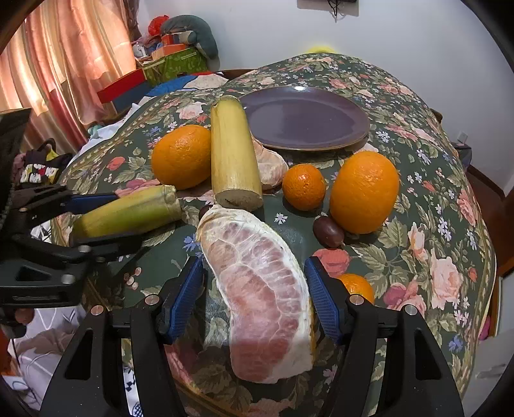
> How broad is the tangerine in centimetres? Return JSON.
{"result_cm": 3.4}
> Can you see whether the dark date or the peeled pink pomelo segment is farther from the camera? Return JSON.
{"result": "dark date"}
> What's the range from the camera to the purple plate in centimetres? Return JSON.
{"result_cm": 24.6}
